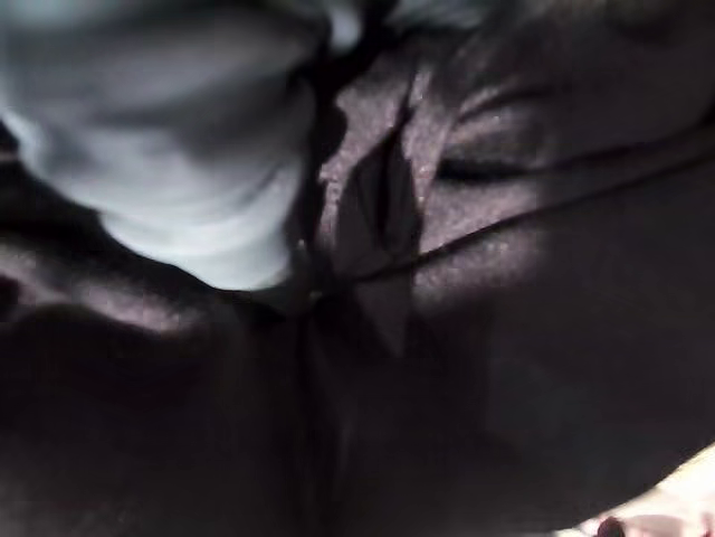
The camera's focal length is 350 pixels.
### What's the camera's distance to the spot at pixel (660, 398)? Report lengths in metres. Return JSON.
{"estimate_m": 0.084}

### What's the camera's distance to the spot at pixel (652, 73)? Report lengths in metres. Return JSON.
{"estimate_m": 0.083}

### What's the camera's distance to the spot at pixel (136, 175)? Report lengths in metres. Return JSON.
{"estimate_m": 0.058}

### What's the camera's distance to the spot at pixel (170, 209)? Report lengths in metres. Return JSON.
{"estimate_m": 0.064}

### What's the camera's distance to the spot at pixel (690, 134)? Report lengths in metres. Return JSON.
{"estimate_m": 0.087}

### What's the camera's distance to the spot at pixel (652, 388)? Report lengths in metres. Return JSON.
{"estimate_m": 0.084}

